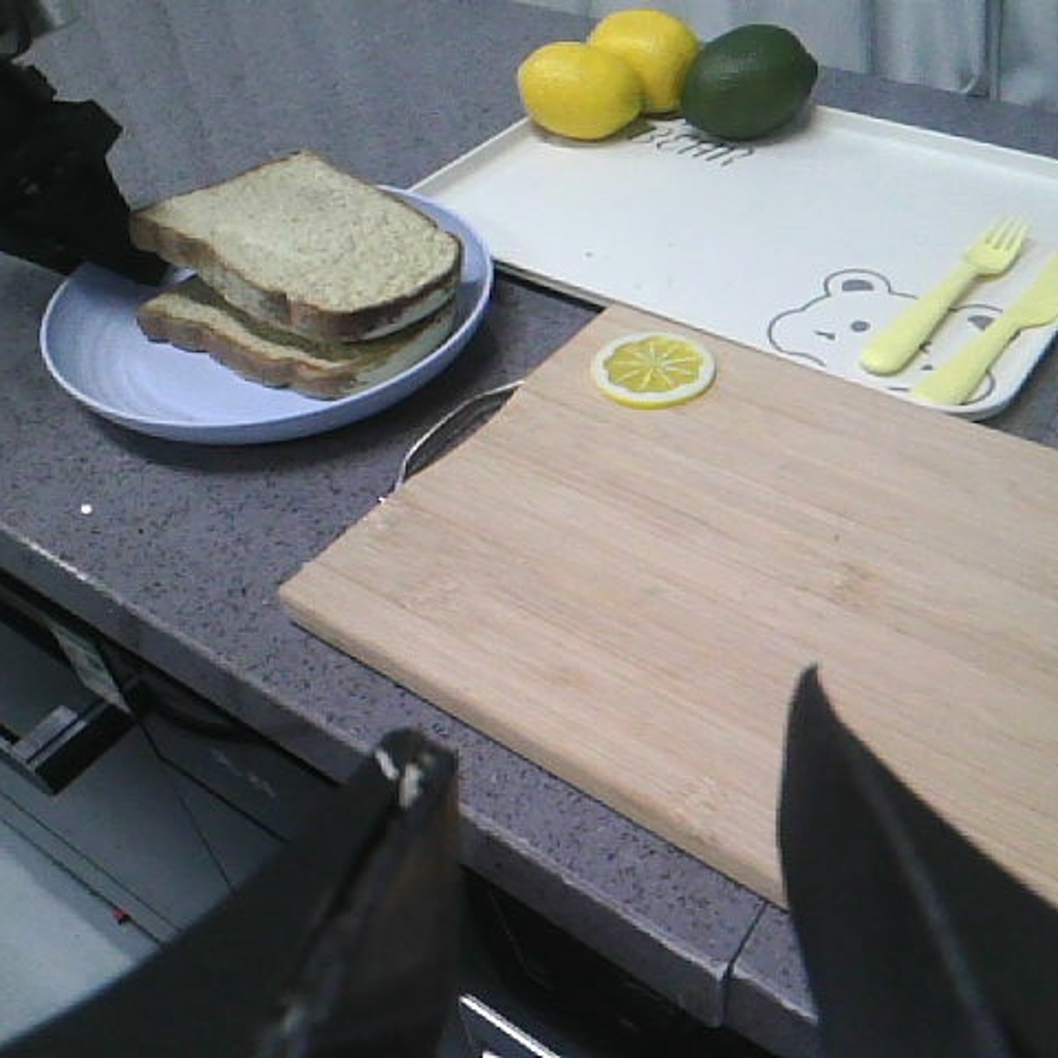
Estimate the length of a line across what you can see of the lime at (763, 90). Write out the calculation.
Actual span ≈ 7.3 cm
Edge pixels: (697, 57), (799, 108)
Span in the image = √((799 - 697)² + (108 - 57)²) = 114 px
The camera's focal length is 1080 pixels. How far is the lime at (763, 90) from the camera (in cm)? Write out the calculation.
Depth = focal length × actual span / span in the image = 1080 × 7.3 / 114 = 69.2 cm
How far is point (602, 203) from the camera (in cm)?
66.6
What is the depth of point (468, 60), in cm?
85.0
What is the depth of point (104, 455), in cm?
51.5
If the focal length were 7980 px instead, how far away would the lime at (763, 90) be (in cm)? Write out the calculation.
Depth = focal length × actual span / span in the image = 7980 × 7.3 / 114 = 511.0 cm
